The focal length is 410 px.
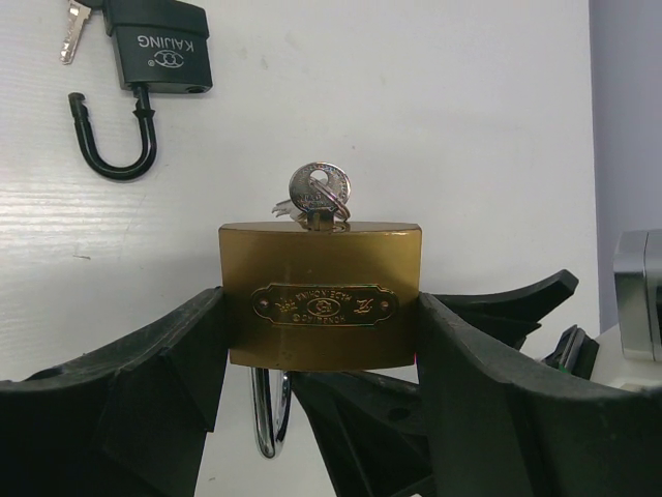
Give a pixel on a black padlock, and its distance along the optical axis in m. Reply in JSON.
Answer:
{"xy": [160, 47], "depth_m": 0.233}

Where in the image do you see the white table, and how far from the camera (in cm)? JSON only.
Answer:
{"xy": [465, 124], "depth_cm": 40.8}

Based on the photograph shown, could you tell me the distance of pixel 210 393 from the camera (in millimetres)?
119

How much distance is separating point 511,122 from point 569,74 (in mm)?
146

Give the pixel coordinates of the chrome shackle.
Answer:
[269, 414]

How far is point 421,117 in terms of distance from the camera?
376 millimetres

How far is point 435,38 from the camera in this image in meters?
0.39

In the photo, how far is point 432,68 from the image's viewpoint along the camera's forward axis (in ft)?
1.26

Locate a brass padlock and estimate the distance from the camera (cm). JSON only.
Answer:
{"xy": [321, 269], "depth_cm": 12.9}

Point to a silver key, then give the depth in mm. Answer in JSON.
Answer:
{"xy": [319, 192], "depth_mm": 134}

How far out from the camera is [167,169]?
26.1cm

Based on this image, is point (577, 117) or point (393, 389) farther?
point (577, 117)

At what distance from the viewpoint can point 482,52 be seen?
16.59 inches

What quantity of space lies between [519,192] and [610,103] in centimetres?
27.2

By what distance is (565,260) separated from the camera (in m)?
0.51

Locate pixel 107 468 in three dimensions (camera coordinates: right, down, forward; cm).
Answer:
(-3.9, 3.7, 6.9)

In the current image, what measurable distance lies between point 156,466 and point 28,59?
24.5 cm

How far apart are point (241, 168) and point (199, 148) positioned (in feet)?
0.10

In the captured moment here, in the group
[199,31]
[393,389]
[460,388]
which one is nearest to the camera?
[460,388]

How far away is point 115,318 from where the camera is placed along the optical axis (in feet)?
0.81

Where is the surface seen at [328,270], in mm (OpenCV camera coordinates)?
(-2, 6, 129)

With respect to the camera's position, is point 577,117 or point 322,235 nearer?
point 322,235
